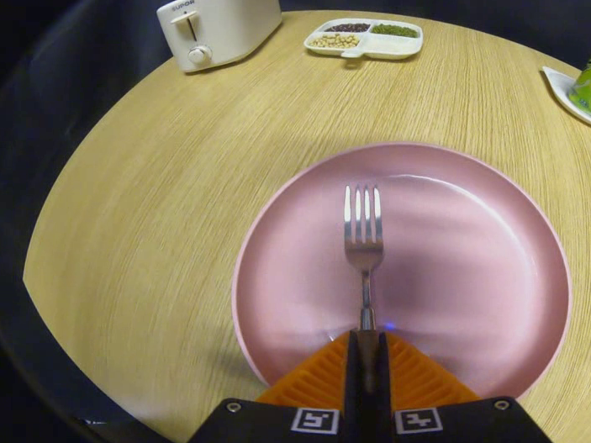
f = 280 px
What's the camera depth reading for the spot at pixel (302, 387)? 8.9 centimeters
What's the camera depth reading for the spot at pixel (192, 341)? 18.2 centimeters
What's the camera depth reading for the spot at pixel (390, 111)? 23.8 centimeters
What's the camera depth reading for the spot at pixel (186, 69)? 34.1 centimeters
What's the camera depth reading for the spot at pixel (546, 145)? 18.3 centimeters
What's the camera depth reading for the spot at pixel (186, 233)? 22.4 centimeters
What's the range from the camera to the spot at pixel (372, 127)? 23.2 centimeters
